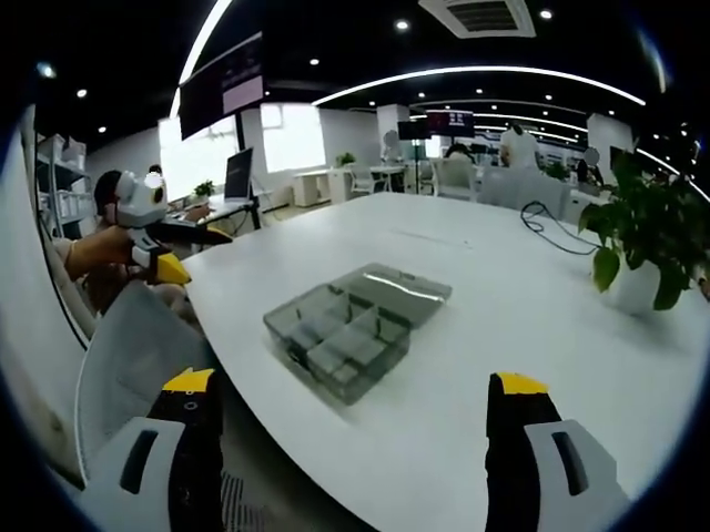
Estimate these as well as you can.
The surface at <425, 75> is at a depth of 340.6 cm.
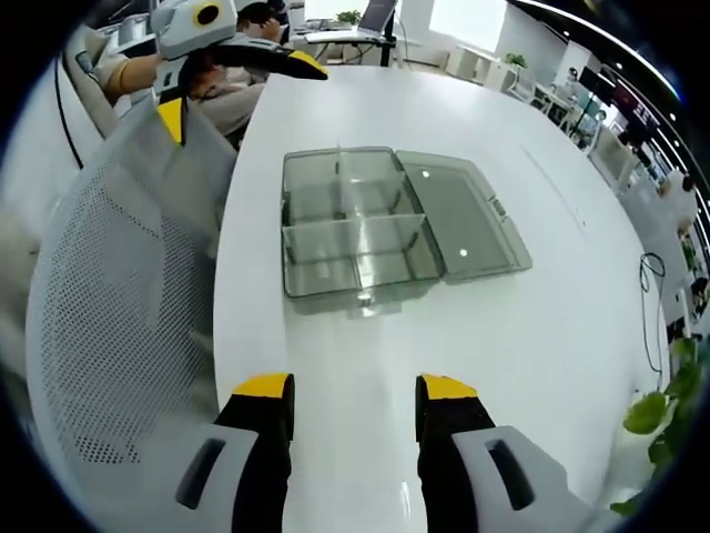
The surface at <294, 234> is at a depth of 17.1 cm.
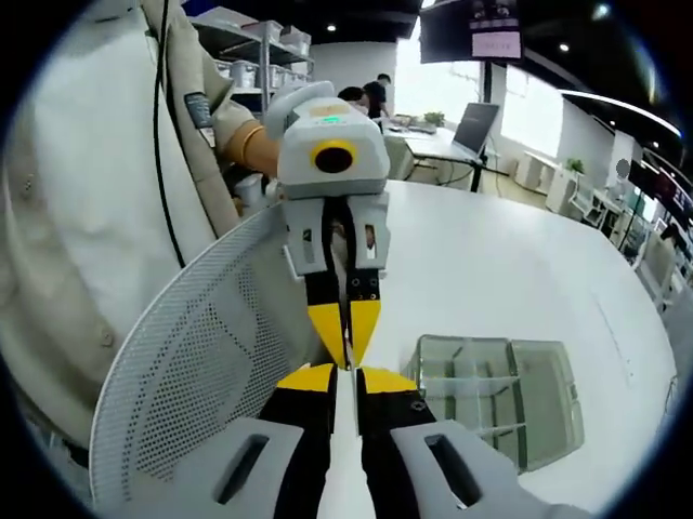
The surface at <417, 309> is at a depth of 30.6 cm.
